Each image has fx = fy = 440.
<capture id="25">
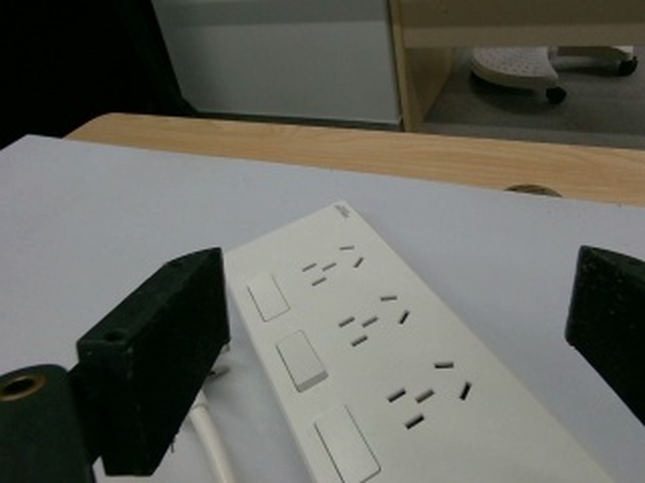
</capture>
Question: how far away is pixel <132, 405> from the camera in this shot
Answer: 7.1cm

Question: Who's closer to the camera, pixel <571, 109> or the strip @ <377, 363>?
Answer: the strip @ <377, 363>

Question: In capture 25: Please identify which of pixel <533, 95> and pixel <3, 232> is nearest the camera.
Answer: pixel <3, 232>

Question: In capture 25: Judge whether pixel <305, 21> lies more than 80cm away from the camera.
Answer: yep

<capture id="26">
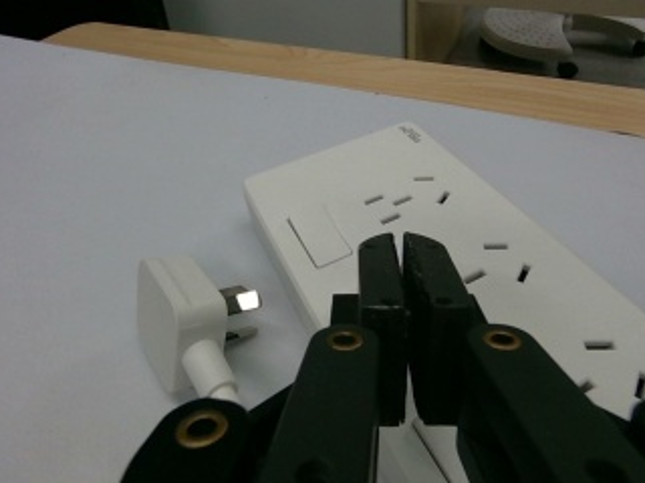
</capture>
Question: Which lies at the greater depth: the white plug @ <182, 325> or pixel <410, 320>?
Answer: the white plug @ <182, 325>

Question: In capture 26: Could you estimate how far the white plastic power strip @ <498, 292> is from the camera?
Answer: 13.1cm

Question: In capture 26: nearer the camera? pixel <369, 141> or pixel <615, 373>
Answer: pixel <615, 373>

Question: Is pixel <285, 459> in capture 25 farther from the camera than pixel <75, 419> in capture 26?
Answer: yep

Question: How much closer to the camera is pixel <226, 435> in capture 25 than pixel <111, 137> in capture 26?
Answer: 7.6cm

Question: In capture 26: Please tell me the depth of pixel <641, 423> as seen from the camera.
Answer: 5.2cm

